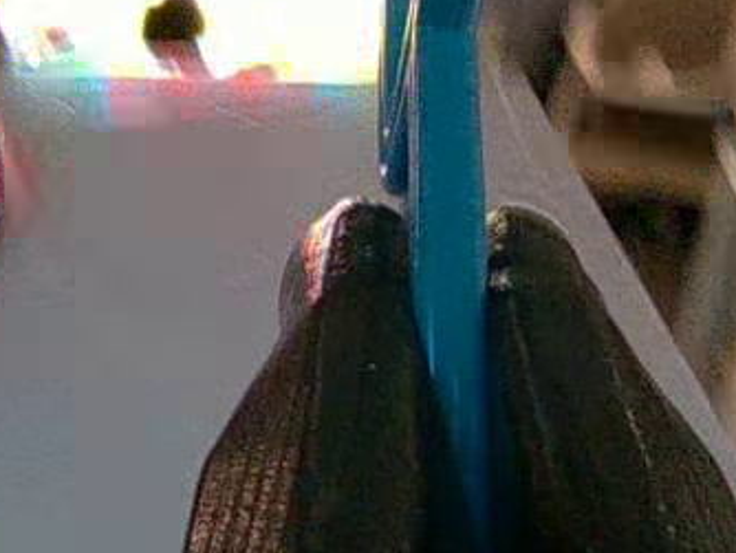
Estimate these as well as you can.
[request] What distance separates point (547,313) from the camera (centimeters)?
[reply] The depth is 7.3cm.
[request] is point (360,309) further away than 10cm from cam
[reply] No.
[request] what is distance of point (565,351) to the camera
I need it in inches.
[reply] I'd estimate 2.7in.
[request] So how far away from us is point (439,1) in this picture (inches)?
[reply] It's about 3.3in away.
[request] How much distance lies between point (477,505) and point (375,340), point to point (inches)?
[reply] ~0.6in
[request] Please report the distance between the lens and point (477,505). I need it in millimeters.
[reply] Estimated at 69mm.
